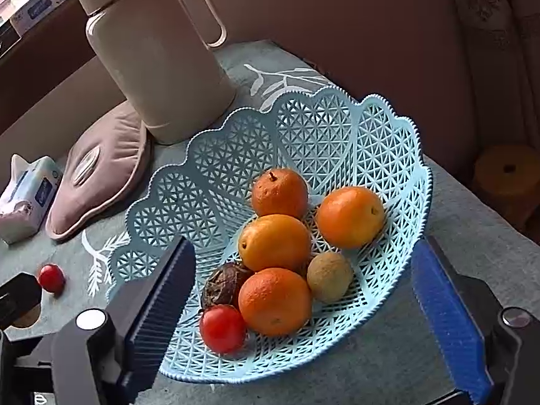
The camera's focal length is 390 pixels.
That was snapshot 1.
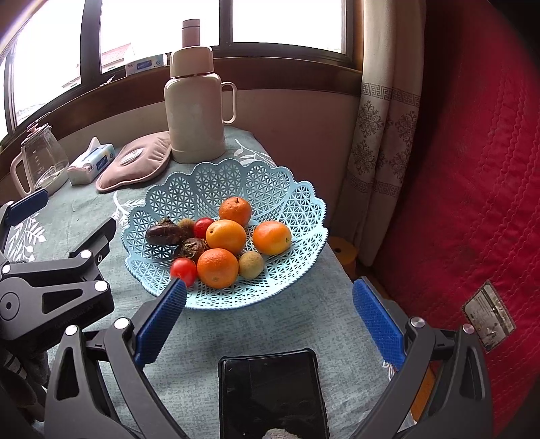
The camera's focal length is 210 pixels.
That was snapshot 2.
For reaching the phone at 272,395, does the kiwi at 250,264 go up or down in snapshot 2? down
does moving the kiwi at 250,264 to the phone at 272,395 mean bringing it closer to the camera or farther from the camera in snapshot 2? closer
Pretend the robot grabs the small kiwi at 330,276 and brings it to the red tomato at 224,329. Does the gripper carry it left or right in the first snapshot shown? left
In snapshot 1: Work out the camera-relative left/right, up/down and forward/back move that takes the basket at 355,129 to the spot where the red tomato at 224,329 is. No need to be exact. left: 3 in, down: 4 in, back: 3 in
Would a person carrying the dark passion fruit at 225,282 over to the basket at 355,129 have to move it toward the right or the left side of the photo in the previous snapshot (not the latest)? right
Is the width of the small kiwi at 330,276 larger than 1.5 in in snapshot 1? no
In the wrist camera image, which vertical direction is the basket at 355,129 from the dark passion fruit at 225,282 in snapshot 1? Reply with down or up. up
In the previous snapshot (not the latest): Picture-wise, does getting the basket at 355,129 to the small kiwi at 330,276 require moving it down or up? down
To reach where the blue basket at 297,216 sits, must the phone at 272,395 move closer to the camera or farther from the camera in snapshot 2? farther
